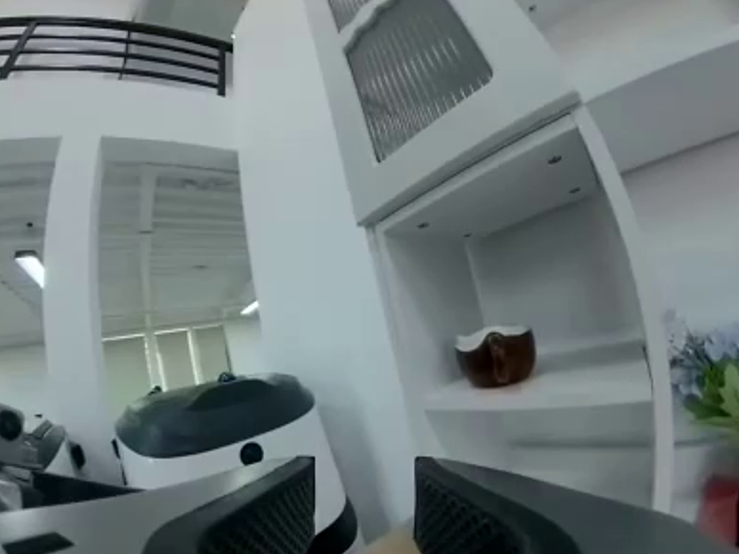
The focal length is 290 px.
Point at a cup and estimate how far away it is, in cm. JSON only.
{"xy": [493, 356], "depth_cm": 31.4}
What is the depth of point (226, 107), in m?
1.507
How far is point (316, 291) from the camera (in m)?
0.988
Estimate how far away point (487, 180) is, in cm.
28.5
